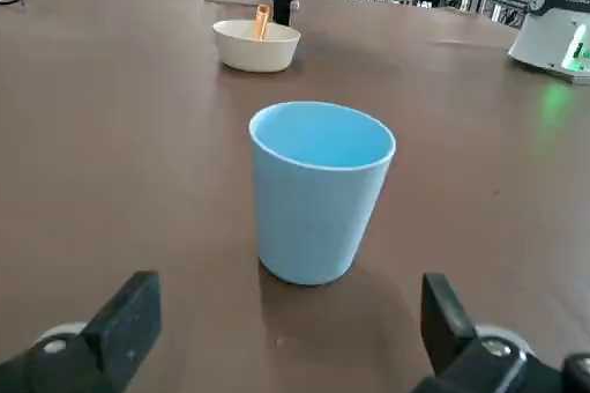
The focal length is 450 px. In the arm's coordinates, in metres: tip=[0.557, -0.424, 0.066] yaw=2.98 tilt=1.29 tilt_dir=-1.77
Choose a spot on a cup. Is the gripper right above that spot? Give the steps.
Cup: pixel (318, 192)
Where the gripper would land: below the picture
Offset right in the picture ≈ 0.008 m
Offset up in the picture ≈ 0.056 m
Picture right, in the arm's axes = (cos(yaw), sin(yaw)) = (cos(2.98), sin(2.98)) = (-0.987, 0.161)
Picture up, in the arm's axes = (-sin(yaw), cos(yaw)) = (-0.161, -0.987)
Move = offset right · picture right + offset up · picture up = 0.008 · (-0.987, 0.161) + 0.056 · (-0.161, -0.987) = (-0.017, -0.054) m
New position = tip + move = (0.557, -0.424) + (-0.017, -0.054) = (0.540, -0.478) m
Distance to move = √((-0.017)² + (-0.054)²) = 0.057 m
Lined up (within 0.02 m)? 0.057 ≥ 0.02, so no
